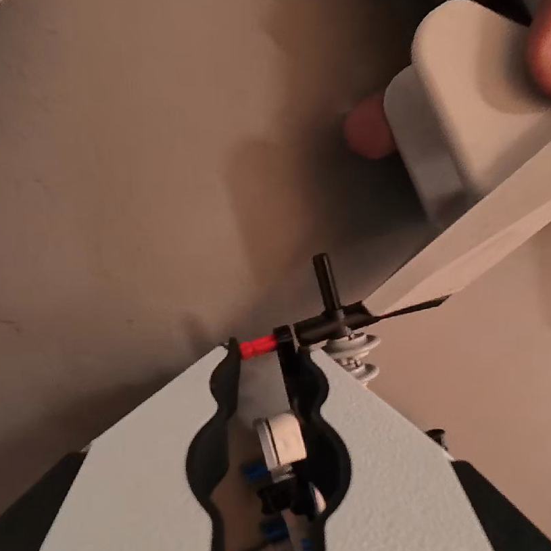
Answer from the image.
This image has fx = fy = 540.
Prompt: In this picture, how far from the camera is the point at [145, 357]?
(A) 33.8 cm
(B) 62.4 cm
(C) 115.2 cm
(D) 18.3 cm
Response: (D) 18.3 cm

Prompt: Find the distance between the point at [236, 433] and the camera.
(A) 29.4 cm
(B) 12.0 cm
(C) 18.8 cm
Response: (C) 18.8 cm

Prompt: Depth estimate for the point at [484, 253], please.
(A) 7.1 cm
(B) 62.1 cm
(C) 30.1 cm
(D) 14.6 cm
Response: (D) 14.6 cm

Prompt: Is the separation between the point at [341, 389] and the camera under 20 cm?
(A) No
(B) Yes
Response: (B) Yes

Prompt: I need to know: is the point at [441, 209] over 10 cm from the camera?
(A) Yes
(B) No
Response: (A) Yes

